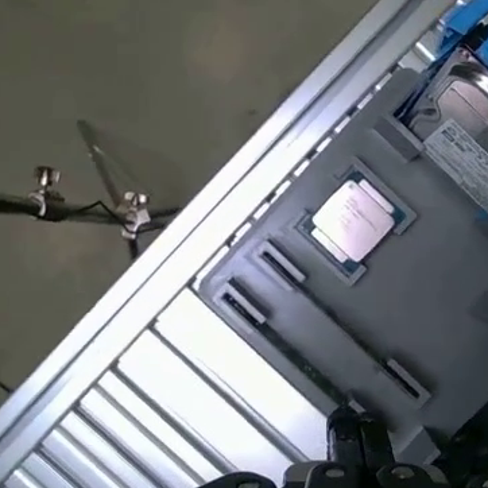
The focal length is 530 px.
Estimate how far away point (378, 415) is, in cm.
35.5
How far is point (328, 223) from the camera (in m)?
0.339
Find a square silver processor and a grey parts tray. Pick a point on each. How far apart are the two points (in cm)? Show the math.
Square silver processor: at (355, 219), depth ≈ 33.9 cm
Grey parts tray: at (379, 330), depth ≈ 35.4 cm
Difference in the image plane ≈ 7.5 cm
Depth difference = 35.4 - 33.9 = 1.5 cm
Distance = sqrt(difference in the image plane^2 + depth difference^2) = sqrt(7.5^2 + 1.5^2) = 7.6 cm
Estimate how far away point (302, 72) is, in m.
1.201
